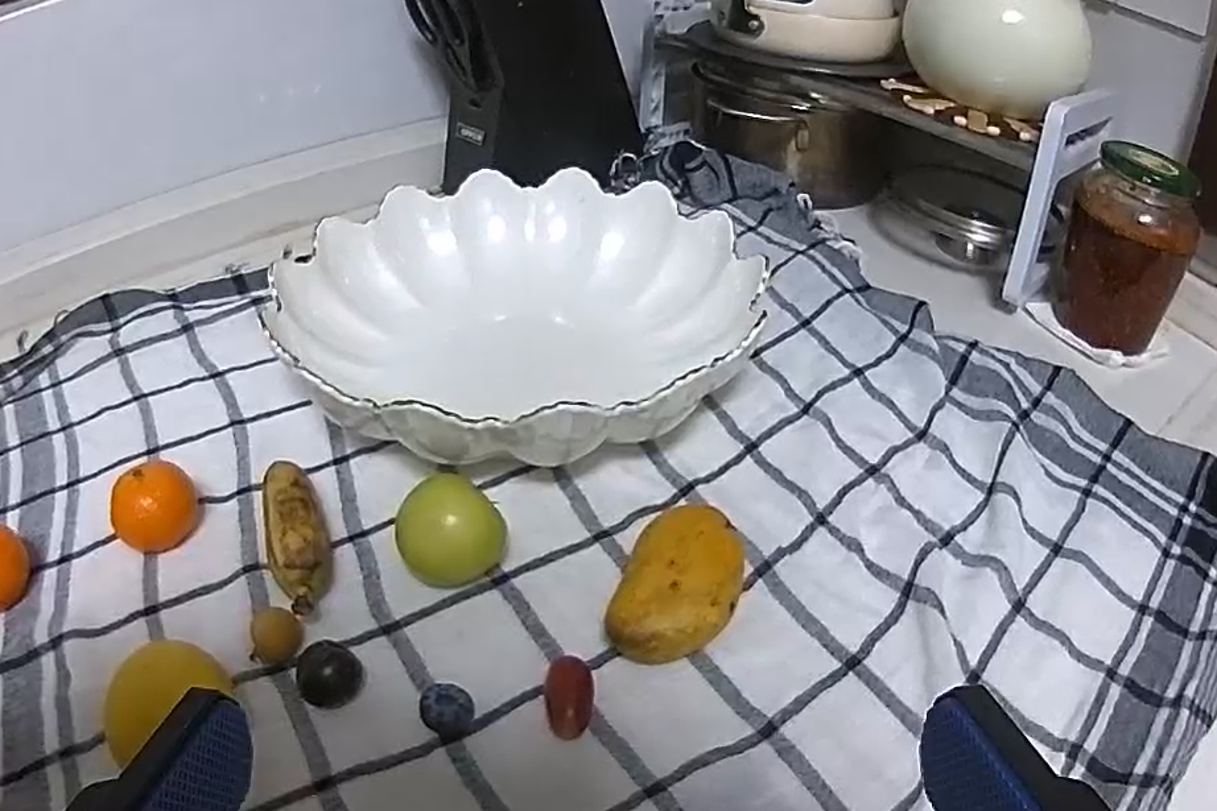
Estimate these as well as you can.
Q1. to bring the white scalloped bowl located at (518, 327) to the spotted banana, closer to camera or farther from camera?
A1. Closer.

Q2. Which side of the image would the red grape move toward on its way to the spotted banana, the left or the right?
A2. Left.

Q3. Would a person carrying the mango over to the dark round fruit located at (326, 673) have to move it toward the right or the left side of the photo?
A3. Left.

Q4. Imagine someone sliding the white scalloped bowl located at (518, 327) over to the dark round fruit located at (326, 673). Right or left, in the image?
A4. Left.

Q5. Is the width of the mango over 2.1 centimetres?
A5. Yep.

